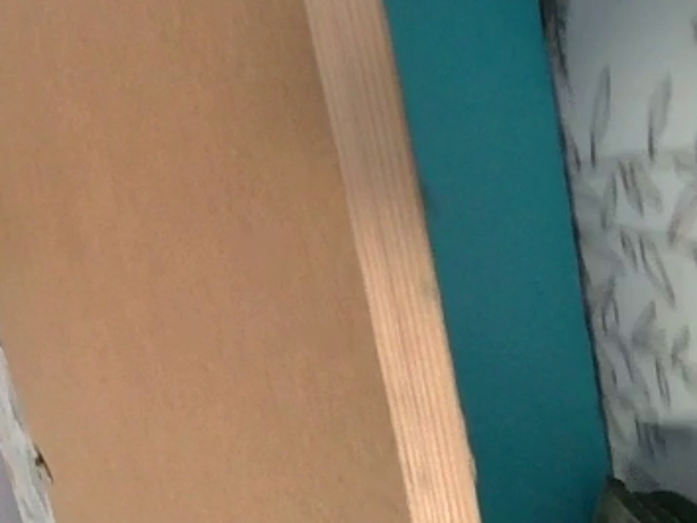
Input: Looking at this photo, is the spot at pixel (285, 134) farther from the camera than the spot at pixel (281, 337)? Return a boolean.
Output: false
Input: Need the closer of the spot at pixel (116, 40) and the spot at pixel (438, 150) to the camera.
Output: Should be the spot at pixel (438, 150).
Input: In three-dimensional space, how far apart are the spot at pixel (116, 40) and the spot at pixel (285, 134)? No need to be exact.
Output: That's roughly 0.06 meters.
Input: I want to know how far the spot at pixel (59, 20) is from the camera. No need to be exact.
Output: It's roughly 0.19 meters from the lens.
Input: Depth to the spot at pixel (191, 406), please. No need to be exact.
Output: 0.19 meters, roughly.
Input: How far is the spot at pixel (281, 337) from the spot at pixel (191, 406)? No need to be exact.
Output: About 0.06 meters apart.
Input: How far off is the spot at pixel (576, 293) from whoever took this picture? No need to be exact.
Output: It's about 0.10 meters away.
